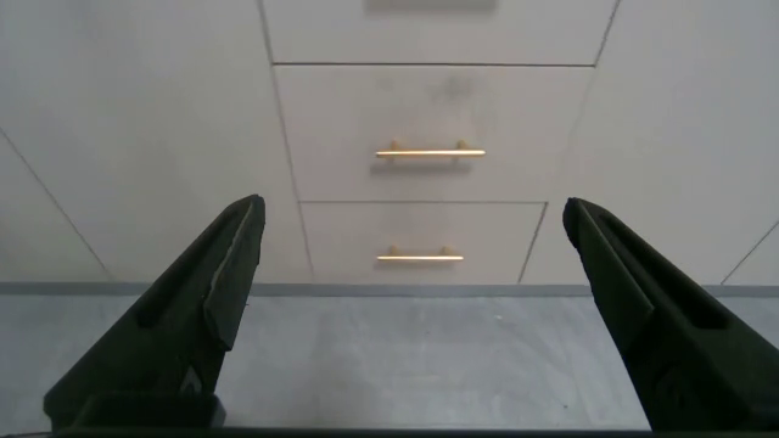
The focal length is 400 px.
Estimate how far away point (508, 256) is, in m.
0.742
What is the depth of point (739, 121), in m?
0.543
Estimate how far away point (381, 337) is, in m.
0.786
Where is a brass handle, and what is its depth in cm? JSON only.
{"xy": [447, 256], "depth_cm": 74.4}
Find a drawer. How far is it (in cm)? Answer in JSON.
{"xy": [485, 231], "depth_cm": 69.0}
